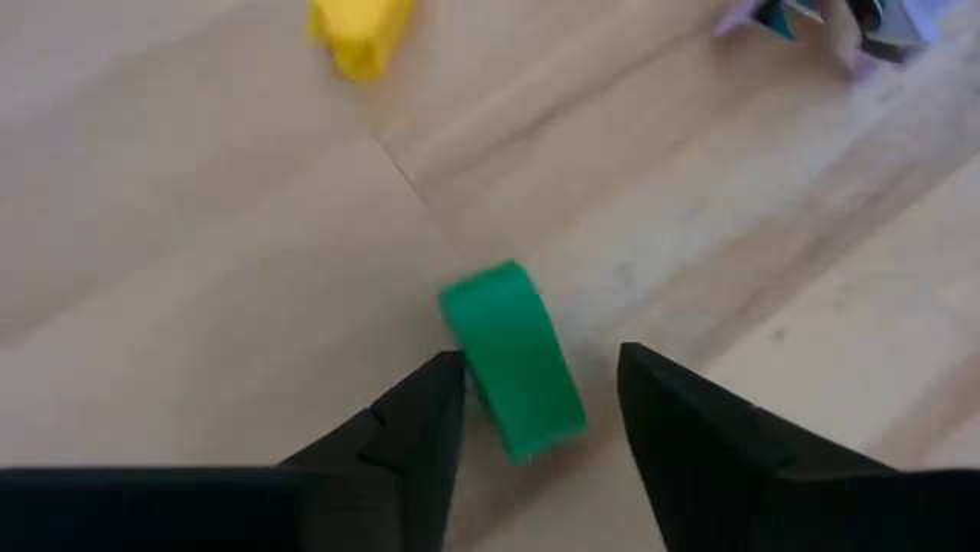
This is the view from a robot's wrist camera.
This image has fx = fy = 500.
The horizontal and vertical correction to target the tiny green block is 6 mm left and 8 mm up.
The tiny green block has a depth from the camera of 95 mm.
